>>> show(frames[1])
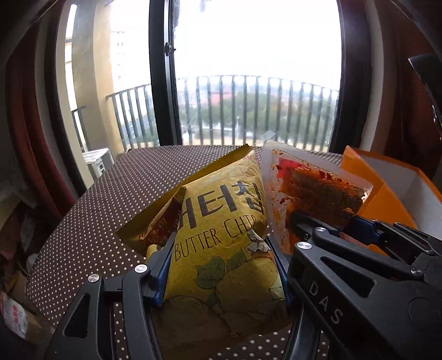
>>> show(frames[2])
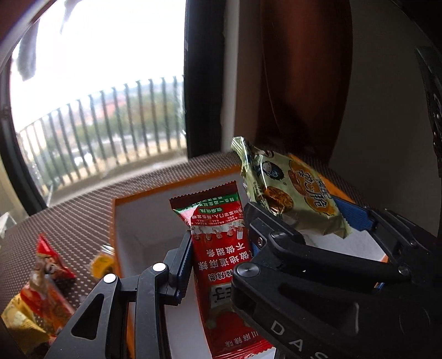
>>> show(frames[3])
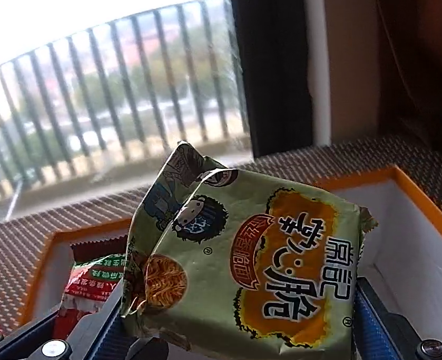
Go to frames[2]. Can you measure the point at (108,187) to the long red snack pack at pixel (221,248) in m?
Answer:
0.400 metres
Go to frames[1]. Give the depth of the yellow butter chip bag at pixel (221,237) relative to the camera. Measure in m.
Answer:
0.090 metres
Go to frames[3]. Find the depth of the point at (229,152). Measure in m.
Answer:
0.681 metres
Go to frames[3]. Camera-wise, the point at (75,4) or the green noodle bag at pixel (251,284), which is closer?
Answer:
the green noodle bag at pixel (251,284)
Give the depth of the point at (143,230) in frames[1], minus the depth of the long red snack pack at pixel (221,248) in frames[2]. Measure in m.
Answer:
0.045 metres
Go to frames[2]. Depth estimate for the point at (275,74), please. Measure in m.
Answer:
0.360 metres
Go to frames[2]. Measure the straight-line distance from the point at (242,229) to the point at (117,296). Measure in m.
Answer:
0.080 metres
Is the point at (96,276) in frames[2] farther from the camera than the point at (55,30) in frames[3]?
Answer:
no
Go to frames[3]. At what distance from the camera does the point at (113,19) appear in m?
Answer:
0.511 metres
